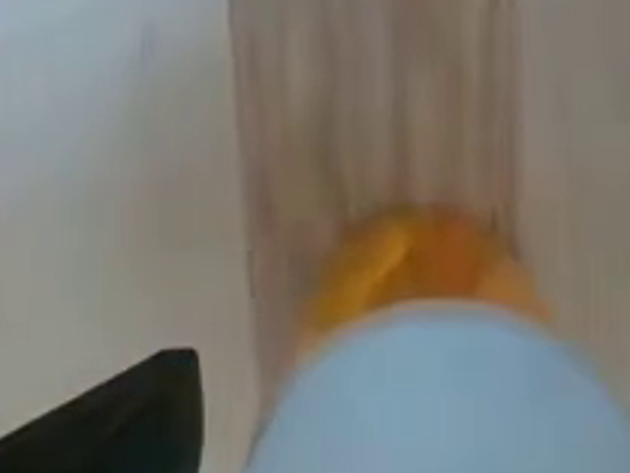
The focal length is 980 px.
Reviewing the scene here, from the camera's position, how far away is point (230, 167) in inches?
6.58

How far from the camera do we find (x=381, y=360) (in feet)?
0.341

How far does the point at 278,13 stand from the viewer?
0.525ft

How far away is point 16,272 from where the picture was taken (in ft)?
0.571

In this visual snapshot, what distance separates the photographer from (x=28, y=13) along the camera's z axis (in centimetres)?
16.2

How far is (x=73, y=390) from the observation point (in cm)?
17.9

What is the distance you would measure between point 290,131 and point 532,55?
42 mm

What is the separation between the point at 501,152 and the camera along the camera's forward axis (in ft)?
0.538

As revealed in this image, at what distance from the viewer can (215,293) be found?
0.568 ft

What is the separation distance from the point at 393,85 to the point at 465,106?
0.042 feet

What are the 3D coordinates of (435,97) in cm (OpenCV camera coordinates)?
(2.1, -2.3, 16.2)

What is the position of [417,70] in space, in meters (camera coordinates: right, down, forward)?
(0.017, -0.028, 0.161)

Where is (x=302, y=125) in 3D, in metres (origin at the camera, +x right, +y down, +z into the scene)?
(-0.002, -0.019, 0.165)

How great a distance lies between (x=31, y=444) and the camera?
0.083 m

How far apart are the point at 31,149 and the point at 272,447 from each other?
3.29 inches

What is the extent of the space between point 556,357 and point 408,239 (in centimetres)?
6.3
